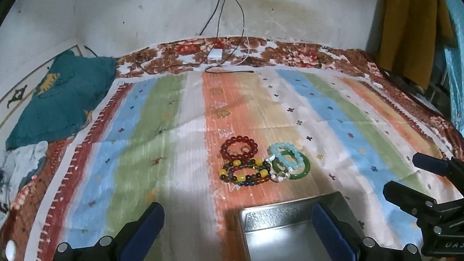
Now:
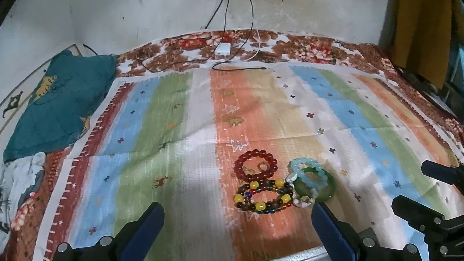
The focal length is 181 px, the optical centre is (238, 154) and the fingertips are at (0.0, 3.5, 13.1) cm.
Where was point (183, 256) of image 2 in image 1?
[172, 220]
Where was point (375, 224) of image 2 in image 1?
[350, 199]
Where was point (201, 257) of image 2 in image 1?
[188, 220]
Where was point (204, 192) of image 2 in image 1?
[193, 168]
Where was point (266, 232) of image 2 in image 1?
[246, 200]
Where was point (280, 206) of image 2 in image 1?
[259, 180]
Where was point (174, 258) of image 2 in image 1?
[164, 222]
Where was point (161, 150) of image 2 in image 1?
[157, 135]
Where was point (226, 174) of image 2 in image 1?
[212, 155]
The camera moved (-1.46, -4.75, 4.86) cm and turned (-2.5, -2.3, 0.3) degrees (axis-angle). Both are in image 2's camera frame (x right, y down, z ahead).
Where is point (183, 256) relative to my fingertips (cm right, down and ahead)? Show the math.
In image 1: (172, 220)
Lens distortion: too large to triangulate
Depth by eye ≈ 20.2 cm
Right of the camera ≈ -7.2 cm
Down from the camera ≈ 13.4 cm
Offset = (right, down, depth) - fingertips = (-7.2, 13.4, 20.2) - (0.0, 3.5, 13.1) = (-7.2, 9.9, 7.1) cm
Between the fingers? no
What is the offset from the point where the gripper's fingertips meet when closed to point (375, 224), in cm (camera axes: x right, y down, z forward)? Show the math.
In image 1: (350, 199)
Lens distortion: too large to triangulate
Depth by eye ≈ 21.9 cm
Right of the camera ≈ 22.6 cm
Down from the camera ≈ 11.6 cm
Offset = (right, down, depth) - fingertips = (22.6, 11.6, 21.9) - (0.0, 3.5, 13.1) = (22.6, 8.1, 8.8) cm
Between the fingers? no
